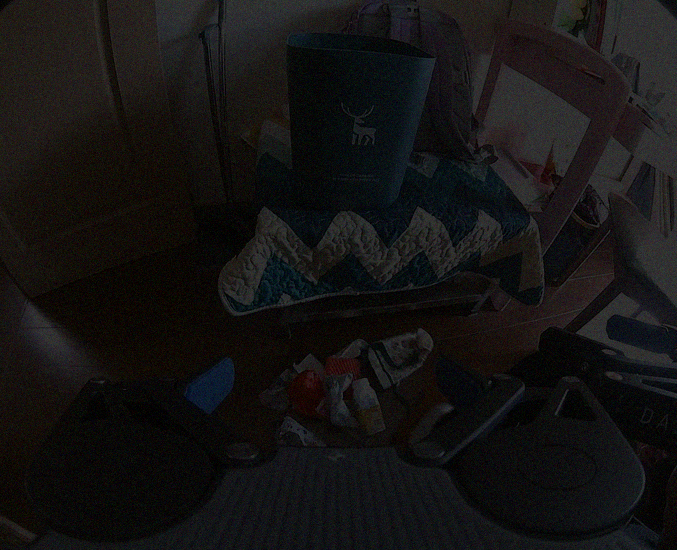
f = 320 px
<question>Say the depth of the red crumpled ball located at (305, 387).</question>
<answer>Around 64.1 cm.</answer>
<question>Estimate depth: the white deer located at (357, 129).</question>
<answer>Around 41.6 cm.</answer>
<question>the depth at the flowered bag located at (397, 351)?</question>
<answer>Around 77.3 cm.</answer>
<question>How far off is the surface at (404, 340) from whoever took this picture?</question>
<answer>Around 80.0 cm.</answer>
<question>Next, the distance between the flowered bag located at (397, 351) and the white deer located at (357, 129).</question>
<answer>Around 54.6 cm.</answer>
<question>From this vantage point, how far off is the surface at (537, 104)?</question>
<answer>Around 83.9 cm.</answer>
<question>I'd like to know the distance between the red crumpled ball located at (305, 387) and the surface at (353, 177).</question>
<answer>Around 43.0 cm.</answer>
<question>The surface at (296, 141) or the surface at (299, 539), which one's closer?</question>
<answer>The surface at (299, 539).</answer>
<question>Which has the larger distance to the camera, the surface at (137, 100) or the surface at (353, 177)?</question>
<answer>The surface at (137, 100).</answer>
